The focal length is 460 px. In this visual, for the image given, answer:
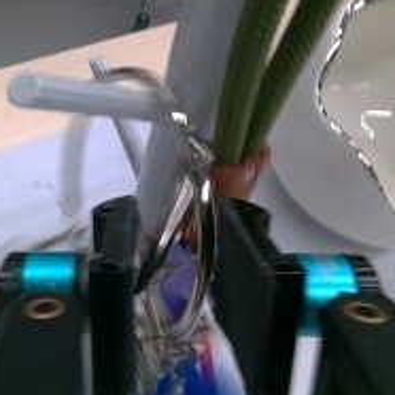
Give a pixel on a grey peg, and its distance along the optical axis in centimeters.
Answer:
[75,92], 8.3 centimeters

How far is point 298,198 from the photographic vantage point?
0.254 metres

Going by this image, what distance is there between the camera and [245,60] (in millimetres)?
83

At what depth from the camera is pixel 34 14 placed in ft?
4.048

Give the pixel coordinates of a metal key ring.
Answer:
(177,220)

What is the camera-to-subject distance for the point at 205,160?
0.101 metres

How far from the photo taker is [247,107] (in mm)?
92

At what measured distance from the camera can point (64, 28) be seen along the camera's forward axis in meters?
1.235

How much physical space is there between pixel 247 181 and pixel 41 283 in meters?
0.051

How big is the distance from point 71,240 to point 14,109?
0.383 ft

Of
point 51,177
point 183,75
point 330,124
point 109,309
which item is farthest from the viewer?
point 51,177

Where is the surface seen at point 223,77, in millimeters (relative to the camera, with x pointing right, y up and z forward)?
(5, 24, 95)

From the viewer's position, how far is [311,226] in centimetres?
27.4

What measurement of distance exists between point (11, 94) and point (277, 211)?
206 millimetres

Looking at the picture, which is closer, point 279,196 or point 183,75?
point 183,75

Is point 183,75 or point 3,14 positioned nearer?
point 183,75

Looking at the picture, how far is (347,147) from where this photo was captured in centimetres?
20.6

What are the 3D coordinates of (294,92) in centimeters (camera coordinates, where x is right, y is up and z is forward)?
(4.3, 4.8, 22.2)

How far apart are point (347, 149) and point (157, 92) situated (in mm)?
128
